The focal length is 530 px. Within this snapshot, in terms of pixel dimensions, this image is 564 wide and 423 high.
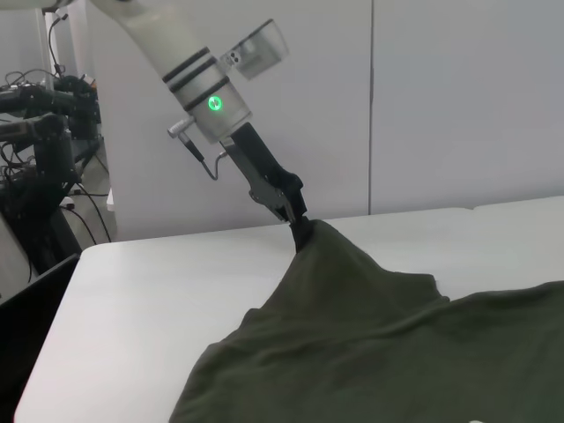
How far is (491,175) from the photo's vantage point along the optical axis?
88.6cm

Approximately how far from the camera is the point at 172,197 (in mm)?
815

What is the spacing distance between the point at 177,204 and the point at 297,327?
0.384m

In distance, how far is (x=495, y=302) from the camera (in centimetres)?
53.3

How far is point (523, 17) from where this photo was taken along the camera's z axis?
0.814 metres

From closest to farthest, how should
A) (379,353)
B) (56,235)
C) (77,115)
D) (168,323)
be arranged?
(379,353)
(168,323)
(77,115)
(56,235)

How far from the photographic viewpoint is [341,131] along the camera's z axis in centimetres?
82.1

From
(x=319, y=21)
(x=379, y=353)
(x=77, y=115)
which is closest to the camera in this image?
(x=379, y=353)

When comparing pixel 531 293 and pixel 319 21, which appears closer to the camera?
pixel 531 293

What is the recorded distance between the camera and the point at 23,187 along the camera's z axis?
1.555 metres

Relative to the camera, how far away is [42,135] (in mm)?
1380

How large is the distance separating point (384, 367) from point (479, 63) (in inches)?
22.33

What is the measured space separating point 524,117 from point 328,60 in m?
0.338

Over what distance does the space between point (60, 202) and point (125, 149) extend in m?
0.948

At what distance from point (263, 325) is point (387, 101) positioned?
0.443 metres

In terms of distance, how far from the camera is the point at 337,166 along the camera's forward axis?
32.96 inches

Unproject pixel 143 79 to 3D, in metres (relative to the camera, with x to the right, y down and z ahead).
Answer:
(-0.203, -0.189, 0.757)

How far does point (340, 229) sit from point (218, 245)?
0.179 m

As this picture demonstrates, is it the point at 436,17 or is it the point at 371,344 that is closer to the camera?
the point at 371,344

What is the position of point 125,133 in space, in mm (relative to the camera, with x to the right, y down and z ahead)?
(-234, -116, 777)

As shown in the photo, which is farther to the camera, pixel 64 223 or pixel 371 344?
pixel 64 223

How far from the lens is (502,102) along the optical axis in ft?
2.788

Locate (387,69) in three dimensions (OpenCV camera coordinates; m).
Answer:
(0.150, -0.216, 0.803)
